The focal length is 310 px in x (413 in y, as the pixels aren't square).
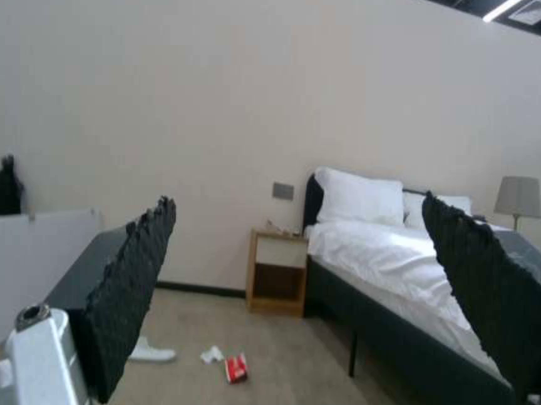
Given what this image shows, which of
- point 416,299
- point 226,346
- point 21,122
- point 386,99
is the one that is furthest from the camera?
point 386,99

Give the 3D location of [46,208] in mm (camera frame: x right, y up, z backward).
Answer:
(-1619, -33, -2203)

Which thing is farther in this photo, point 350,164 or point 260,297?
point 350,164

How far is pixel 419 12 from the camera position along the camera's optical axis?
263.5 cm

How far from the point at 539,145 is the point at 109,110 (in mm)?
3870

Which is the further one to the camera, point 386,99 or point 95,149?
point 386,99

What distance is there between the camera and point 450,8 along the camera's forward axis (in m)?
2.672

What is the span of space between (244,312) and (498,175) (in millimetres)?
2588

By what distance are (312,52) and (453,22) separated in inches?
51.95

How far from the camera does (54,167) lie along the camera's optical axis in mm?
2224

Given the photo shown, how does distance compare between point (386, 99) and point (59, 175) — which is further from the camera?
point (386, 99)

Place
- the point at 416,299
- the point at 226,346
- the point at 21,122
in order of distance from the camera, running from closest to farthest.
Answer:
the point at 416,299 → the point at 226,346 → the point at 21,122

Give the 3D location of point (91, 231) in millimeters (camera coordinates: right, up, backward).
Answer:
(-1230, -151, -2101)

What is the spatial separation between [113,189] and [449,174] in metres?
2.878

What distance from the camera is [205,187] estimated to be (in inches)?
95.17

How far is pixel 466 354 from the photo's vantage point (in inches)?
33.67

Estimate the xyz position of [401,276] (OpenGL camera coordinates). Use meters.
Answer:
(0.495, -0.212, -1.140)

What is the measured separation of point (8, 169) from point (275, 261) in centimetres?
193.7

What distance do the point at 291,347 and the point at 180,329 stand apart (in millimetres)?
635

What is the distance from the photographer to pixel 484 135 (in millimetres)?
2800

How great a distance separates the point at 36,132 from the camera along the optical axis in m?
2.203

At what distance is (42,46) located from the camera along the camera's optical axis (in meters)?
2.197

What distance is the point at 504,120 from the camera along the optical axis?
2.818m
